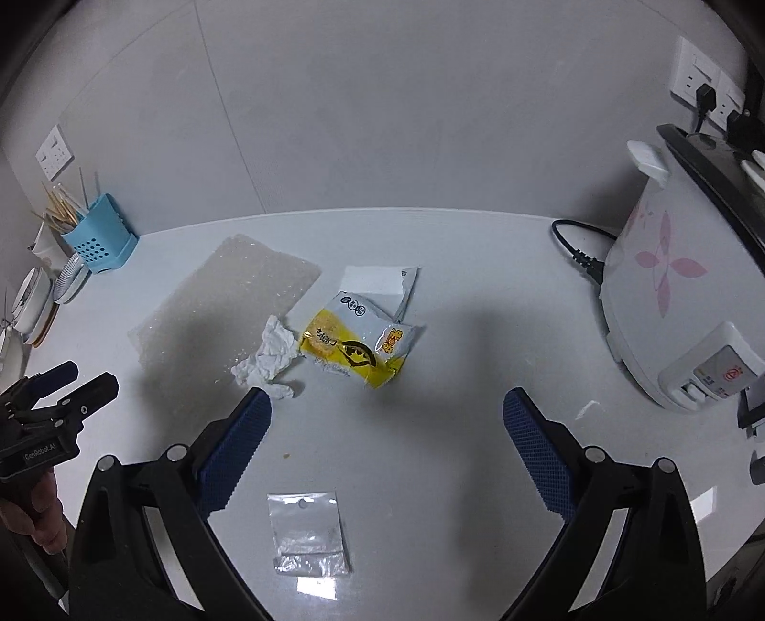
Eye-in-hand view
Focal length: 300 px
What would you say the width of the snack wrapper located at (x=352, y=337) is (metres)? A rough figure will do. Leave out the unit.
0.09
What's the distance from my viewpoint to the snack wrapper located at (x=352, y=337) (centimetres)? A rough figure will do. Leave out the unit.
25
